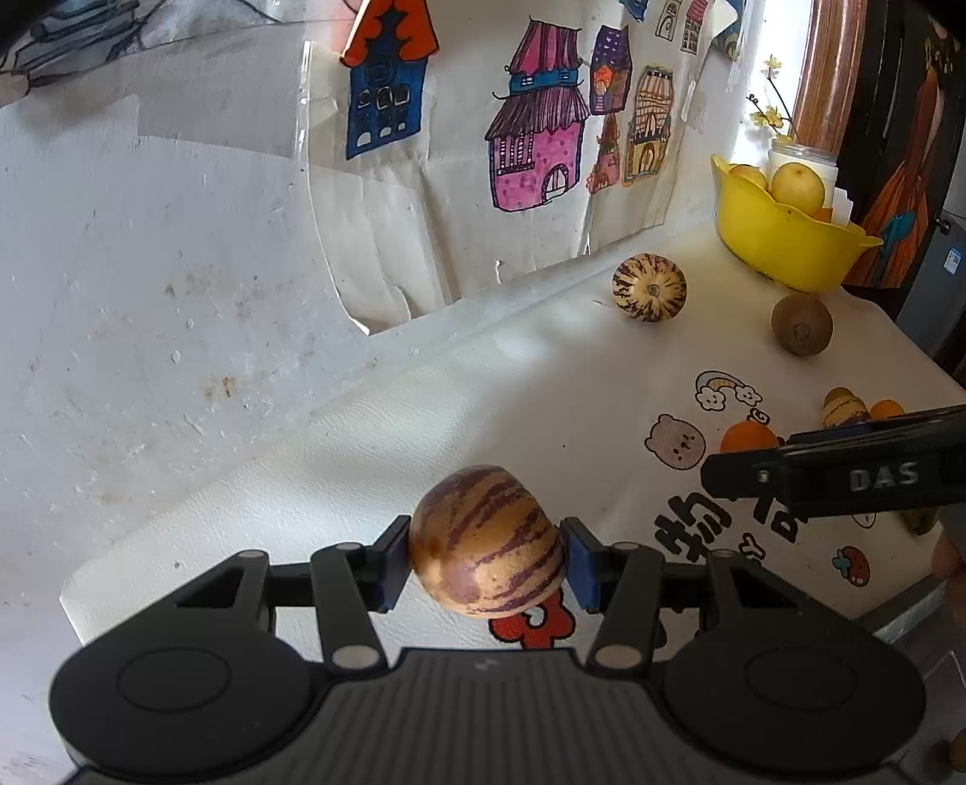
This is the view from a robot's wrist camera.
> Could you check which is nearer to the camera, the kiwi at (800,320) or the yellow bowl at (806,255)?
kiwi
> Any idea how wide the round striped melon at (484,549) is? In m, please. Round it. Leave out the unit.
0.04
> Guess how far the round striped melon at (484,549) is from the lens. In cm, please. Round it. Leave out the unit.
12
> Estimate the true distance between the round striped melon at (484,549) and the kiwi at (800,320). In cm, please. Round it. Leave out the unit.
32
